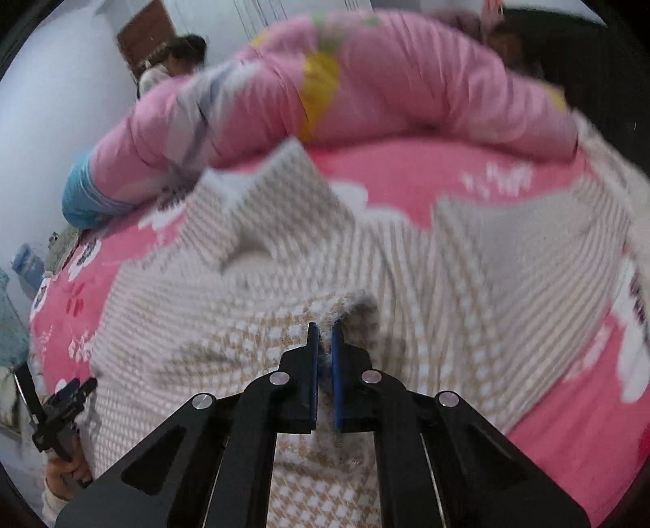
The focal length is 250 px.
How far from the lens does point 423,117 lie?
353mm

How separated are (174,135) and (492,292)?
0.561 metres

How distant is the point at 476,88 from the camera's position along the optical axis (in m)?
0.263

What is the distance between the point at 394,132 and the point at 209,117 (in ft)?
1.131

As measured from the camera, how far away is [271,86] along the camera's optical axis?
0.333 m

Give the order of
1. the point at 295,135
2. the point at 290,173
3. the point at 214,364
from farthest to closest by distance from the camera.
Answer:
the point at 295,135 > the point at 290,173 > the point at 214,364

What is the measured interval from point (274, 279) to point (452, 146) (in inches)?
13.30

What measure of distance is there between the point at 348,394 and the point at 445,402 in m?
0.031

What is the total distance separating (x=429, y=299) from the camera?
0.166 meters

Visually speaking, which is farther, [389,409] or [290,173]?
[290,173]

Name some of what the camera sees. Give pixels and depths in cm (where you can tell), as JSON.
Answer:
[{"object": "person", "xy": [179, 57]}, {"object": "coat", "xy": [284, 260], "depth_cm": 22.8}]

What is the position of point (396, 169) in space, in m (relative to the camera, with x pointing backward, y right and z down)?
(-0.319, 0.104, -0.135)

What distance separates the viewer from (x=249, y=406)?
6.3cm

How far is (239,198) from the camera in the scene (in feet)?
0.770

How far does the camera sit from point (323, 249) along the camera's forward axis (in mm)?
219

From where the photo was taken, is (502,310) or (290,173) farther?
(290,173)

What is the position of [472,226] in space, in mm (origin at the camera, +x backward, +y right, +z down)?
(-200, 139, -37)

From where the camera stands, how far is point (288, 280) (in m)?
0.208
